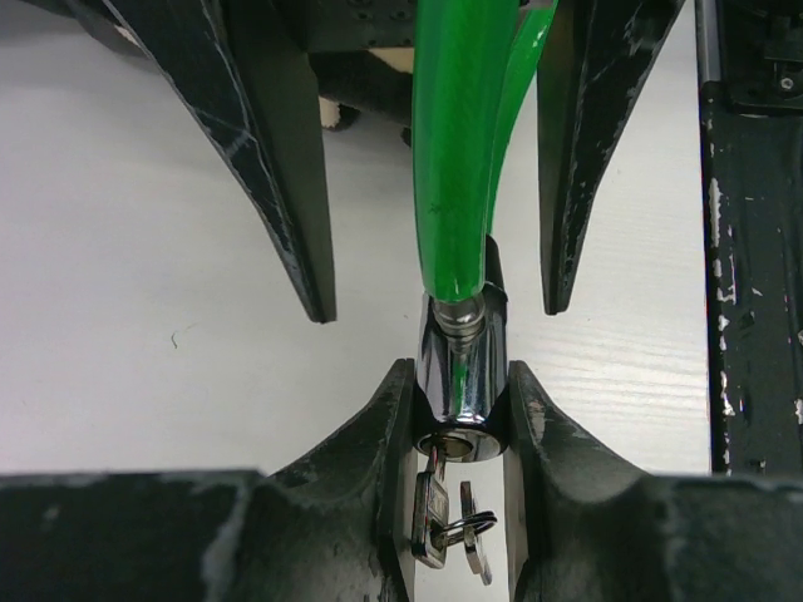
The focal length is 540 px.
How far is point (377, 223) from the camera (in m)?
0.34
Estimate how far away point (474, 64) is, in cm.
6.7
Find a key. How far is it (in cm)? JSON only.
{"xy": [430, 496], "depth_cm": 10.5}
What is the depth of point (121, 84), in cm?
38.2
